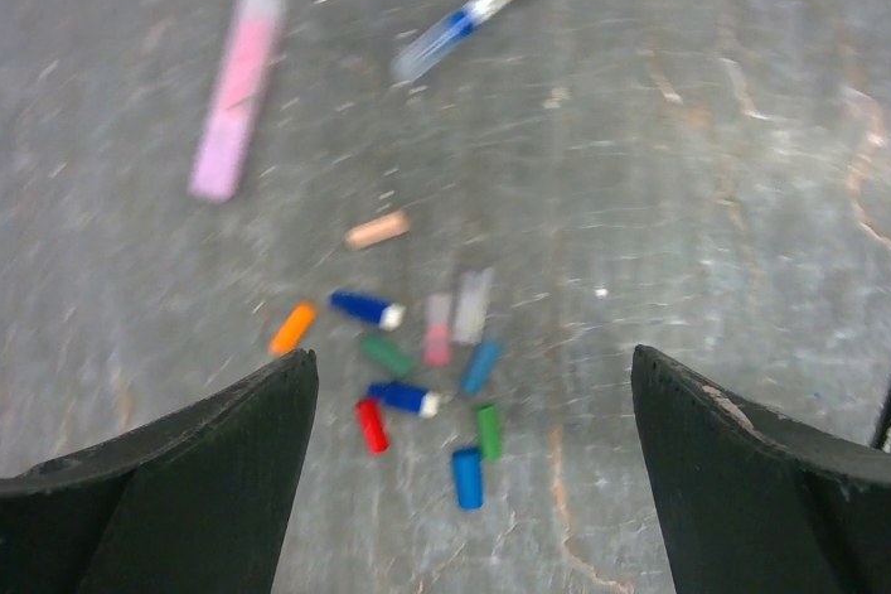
The blue-ended cap at <465, 458> closer than 36cm to the fingertips?
Answer:
Yes
